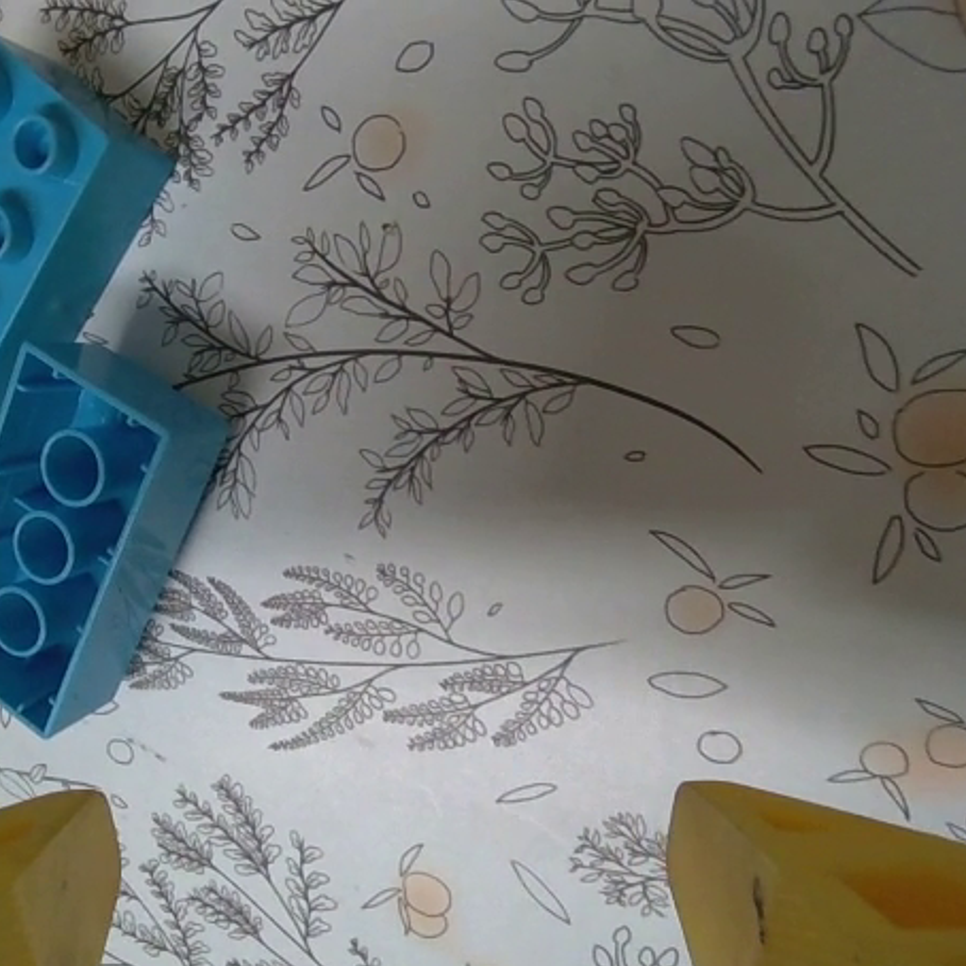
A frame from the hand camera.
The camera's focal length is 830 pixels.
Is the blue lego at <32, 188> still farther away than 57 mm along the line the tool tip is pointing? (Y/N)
Y
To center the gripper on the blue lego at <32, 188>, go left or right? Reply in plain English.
With the gripper as reference, the blue lego at <32, 188> sits to the left.
